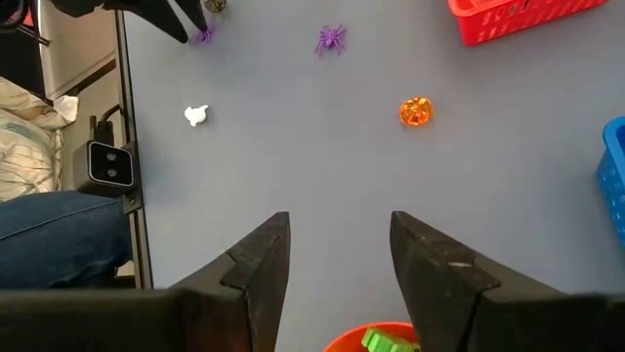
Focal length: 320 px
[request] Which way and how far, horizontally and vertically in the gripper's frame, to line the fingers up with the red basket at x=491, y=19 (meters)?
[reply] The alignment correction needed for the red basket at x=491, y=19 in the gripper frame is 0.105 meters to the right and 0.079 meters up.
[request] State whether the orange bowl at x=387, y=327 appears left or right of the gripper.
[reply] I'd say right.
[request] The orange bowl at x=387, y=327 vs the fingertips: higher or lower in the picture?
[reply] The orange bowl at x=387, y=327 is lower in the picture.
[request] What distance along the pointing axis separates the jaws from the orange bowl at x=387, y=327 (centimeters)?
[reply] 4.9 centimeters in the pointing direction.
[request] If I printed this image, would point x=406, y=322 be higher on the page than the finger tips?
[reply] No.
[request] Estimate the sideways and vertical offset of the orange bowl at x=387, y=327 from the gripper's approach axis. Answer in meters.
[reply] The gripper should go 0.036 meters to the right and 0.095 meters down.
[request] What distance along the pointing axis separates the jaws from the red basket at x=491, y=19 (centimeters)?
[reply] 12.7 centimeters or so.
